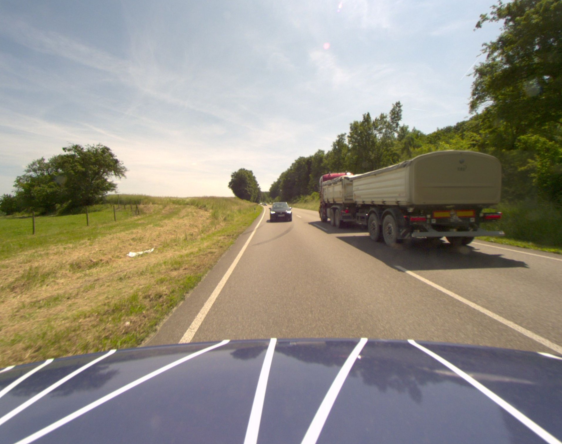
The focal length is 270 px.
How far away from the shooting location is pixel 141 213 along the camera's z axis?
1002 inches

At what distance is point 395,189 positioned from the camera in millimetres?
7657

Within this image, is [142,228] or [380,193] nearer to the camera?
[380,193]

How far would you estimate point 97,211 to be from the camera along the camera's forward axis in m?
34.4

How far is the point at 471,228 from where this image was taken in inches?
211

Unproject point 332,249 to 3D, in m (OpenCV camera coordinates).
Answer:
(1.74, 0.90, 9.29)

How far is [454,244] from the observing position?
19.7 feet

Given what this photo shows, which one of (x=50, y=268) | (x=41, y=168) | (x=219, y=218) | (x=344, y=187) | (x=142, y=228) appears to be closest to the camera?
(x=50, y=268)

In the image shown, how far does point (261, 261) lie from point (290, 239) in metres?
4.30

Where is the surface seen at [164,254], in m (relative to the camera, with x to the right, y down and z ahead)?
(-4.42, 1.22, 10.09)

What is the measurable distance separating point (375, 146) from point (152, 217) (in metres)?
43.8

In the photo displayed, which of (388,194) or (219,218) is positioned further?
(219,218)

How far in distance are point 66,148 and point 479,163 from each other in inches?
1845

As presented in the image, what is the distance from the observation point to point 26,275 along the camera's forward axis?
777 centimetres

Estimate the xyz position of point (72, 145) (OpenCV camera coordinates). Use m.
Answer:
(-30.19, -11.07, 37.21)

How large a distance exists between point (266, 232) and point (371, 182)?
672 cm

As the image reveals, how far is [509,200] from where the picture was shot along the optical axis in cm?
487

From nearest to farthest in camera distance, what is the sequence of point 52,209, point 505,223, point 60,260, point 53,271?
point 505,223 < point 53,271 < point 60,260 < point 52,209

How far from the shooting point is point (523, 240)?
5.98m

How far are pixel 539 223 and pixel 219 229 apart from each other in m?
15.7

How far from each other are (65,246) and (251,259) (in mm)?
8838

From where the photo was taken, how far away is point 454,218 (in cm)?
616

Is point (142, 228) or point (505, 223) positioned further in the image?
point (142, 228)
